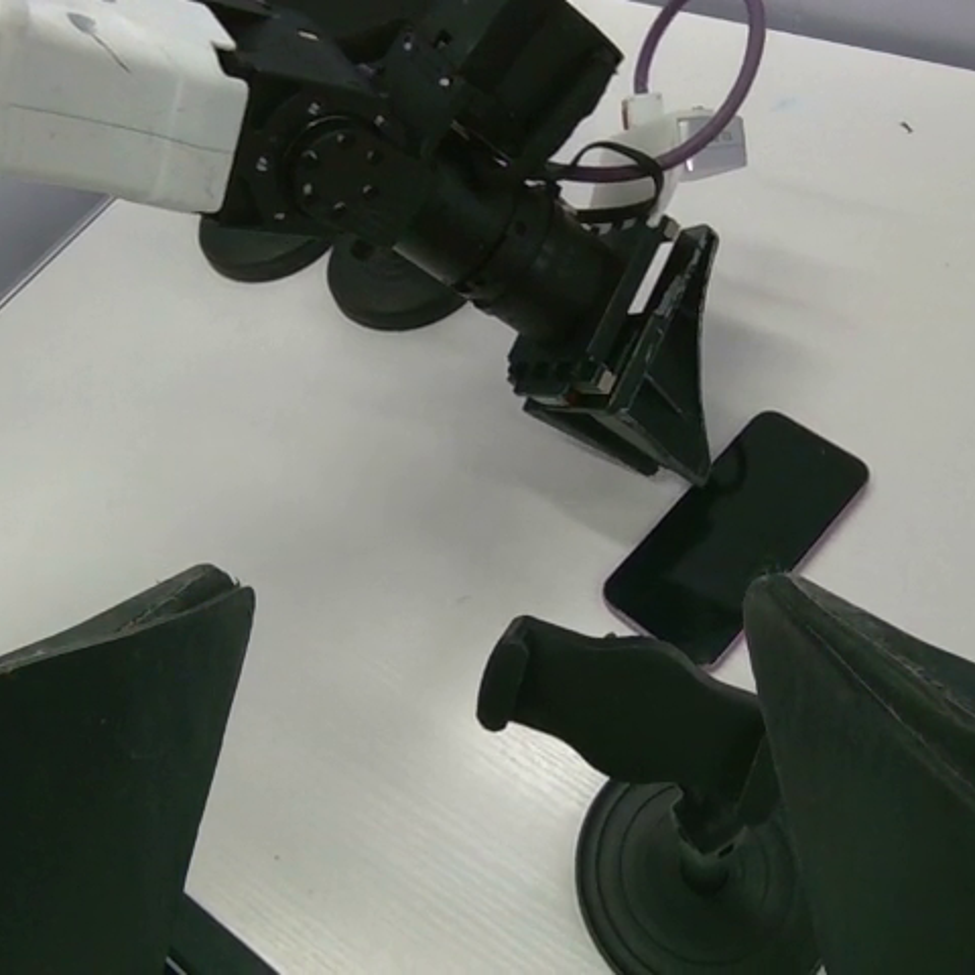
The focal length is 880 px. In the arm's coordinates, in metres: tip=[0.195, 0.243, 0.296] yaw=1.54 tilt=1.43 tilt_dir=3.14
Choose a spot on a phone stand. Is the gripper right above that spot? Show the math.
Phone stand: pixel (675, 716)
Where the gripper would land: (562, 730)
Offset right in the image ≈ 0.029 m
Offset up in the image ≈ 0.002 m
Image right, in the arm's axes = (cos(yaw), sin(yaw)) = (cos(1.54), sin(1.54)) = (0.031, 1.000)
Image up, in the arm's axes = (-sin(yaw), cos(yaw)) = (-1.000, 0.031)
Move = offset right · image right + offset up · image up = 0.029 · (0.031, 1.000) + 0.002 · (-1.000, 0.031) = (-0.001, 0.029) m
Goal = tip + move = (0.195, 0.243) + (-0.001, 0.029) = (0.194, 0.272) m
Length of the move = √((-0.001)² + 0.029²) = 0.029 m
Lined up (within 0.02 m)? 0.029 ≥ 0.02, so no
